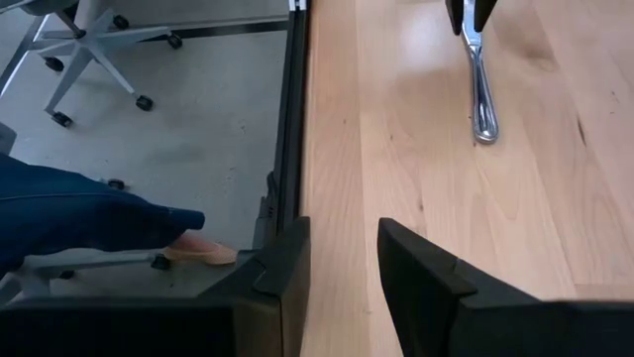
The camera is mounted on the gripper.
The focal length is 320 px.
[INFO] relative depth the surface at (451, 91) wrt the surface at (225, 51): -1.282 m.
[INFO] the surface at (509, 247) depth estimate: 0.232 m.
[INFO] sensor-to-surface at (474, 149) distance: 0.271 m.
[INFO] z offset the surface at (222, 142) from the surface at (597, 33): 1.028 m.
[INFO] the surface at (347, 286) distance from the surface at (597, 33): 0.343 m.
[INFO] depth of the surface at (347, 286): 0.234 m.
